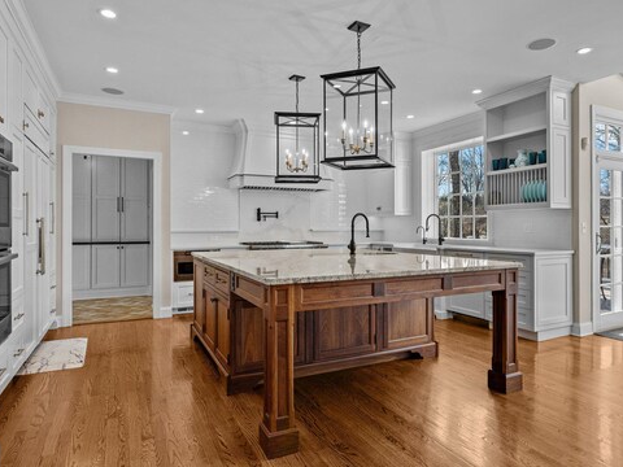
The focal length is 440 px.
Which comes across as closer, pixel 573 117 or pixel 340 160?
pixel 340 160

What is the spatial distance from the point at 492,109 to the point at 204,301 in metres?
3.87

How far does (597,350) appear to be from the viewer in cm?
387

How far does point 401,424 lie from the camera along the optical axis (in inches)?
97.1

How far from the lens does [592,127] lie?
14.7 ft

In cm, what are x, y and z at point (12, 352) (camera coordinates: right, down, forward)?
(-203, 81, 315)

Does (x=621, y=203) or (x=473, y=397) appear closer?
(x=473, y=397)

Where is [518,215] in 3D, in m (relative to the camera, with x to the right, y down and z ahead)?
(2.46, -0.21, 5.11)

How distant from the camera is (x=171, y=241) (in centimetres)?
615

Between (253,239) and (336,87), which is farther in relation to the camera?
(253,239)

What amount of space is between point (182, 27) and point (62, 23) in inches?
34.2

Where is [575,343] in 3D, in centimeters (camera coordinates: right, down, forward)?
(257, 106, 415)

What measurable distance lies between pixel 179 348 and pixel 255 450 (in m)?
2.18

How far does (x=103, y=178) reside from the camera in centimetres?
737

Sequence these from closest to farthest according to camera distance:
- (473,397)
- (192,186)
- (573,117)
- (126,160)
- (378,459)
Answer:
(378,459), (473,397), (573,117), (192,186), (126,160)

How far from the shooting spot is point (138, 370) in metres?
3.58

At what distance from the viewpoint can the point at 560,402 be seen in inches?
107

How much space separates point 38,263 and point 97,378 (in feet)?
4.20

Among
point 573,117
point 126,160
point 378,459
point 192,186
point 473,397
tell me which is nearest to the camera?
point 378,459

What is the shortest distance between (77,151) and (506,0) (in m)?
4.70

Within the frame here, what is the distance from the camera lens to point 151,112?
18.4ft

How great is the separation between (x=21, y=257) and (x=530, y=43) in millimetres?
4265

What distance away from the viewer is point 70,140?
17.2 ft
